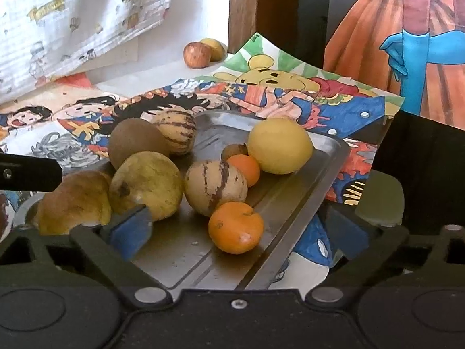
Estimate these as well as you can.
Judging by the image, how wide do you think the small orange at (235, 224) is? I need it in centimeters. 3.7 centimeters.
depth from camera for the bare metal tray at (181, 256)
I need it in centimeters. 19.6 centimeters.
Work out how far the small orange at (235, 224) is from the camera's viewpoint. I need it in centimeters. 19.2 centimeters.
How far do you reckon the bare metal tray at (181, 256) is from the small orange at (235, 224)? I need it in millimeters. 46 millimeters.
